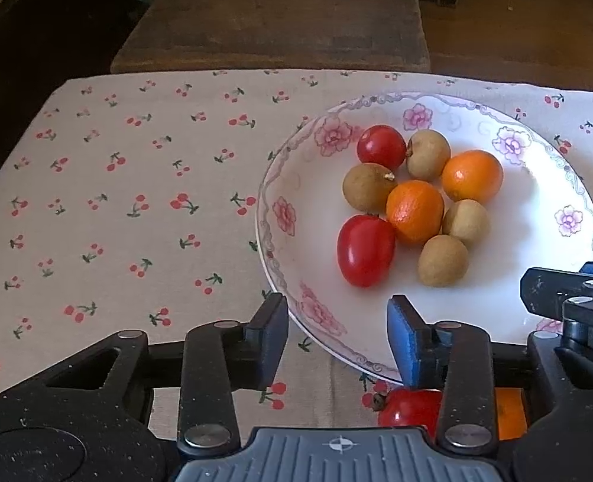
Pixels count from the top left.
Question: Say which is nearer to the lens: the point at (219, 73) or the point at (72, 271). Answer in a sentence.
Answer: Of the point at (72, 271) and the point at (219, 73), the one nearer the lens is the point at (72, 271).

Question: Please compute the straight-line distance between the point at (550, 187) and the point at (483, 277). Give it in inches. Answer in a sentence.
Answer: The direct distance between the point at (550, 187) and the point at (483, 277) works out to 2.9 in.

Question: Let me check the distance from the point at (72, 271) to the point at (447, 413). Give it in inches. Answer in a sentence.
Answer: The point at (72, 271) and the point at (447, 413) are 9.2 in apart.

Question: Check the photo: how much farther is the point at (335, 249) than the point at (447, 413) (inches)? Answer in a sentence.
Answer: Along the viewing axis, the point at (335, 249) lies beyond the point at (447, 413) by 6.7 in.

